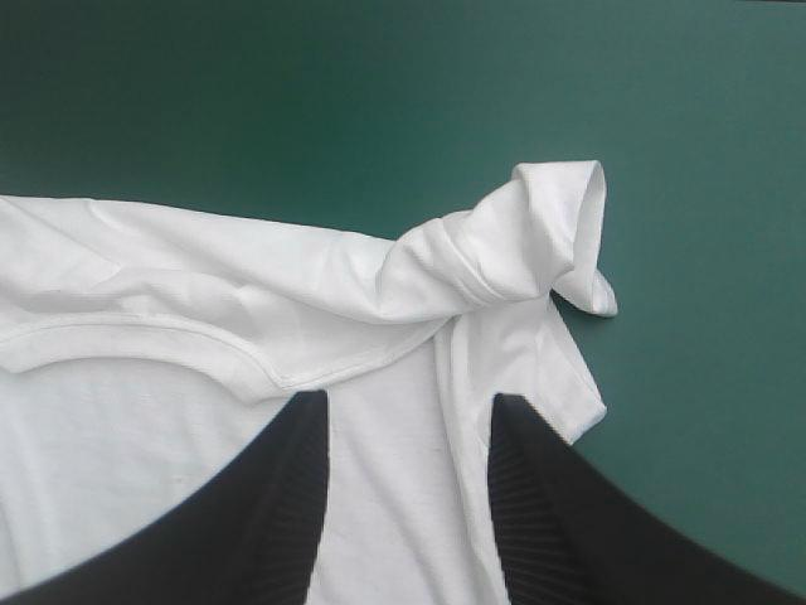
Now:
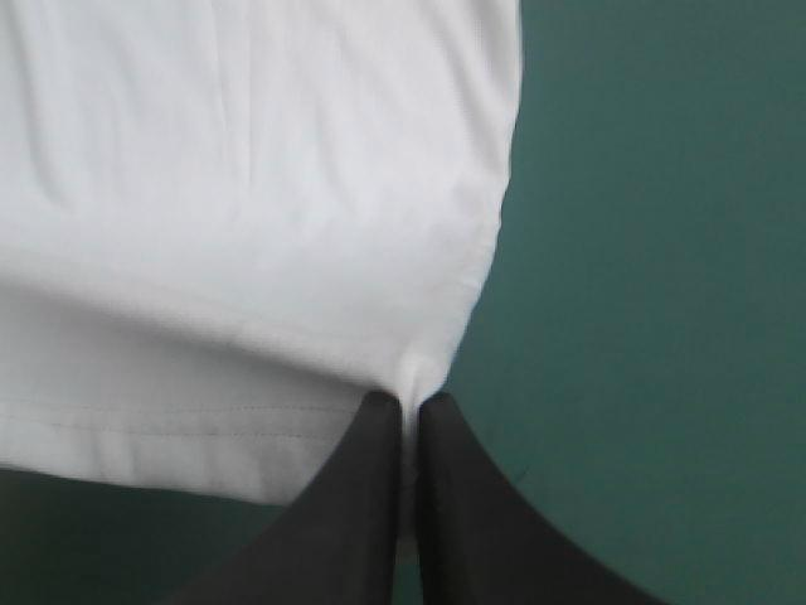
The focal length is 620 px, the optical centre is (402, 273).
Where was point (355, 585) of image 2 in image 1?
on the gripper
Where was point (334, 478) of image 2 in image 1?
on the gripper
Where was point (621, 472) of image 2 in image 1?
out of view
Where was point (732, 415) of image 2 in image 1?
out of view
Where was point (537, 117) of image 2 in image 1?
out of view
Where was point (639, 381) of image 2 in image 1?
out of view
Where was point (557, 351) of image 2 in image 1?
out of view
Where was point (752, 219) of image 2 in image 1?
out of view
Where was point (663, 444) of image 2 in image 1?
out of view
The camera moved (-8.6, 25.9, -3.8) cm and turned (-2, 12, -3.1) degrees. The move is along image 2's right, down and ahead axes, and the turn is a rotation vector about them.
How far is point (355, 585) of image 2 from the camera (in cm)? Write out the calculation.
Match in image 1: it moves with the camera, so can't triangulate
Depth by eye: about 6.1 cm
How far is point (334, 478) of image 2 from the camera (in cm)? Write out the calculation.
Match in image 1: it moves with the camera, so can't triangulate
Depth by eye: about 8.6 cm
